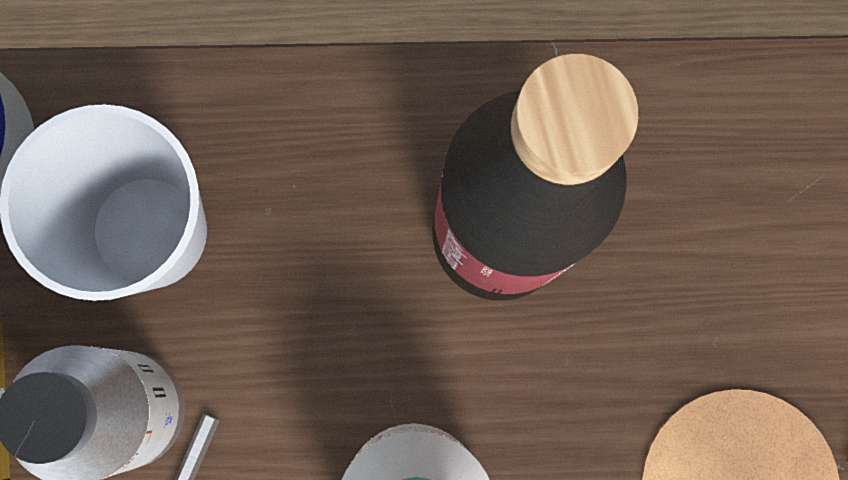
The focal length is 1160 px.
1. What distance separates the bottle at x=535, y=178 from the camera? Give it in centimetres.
30.9 cm.
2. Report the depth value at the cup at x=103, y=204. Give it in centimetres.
Around 51.1 cm.
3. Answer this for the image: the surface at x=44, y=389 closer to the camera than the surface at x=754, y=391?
Yes
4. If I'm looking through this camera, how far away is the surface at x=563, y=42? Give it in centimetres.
52.8 cm from the camera.
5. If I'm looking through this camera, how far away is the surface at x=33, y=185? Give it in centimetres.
Estimated at 44.7 cm.
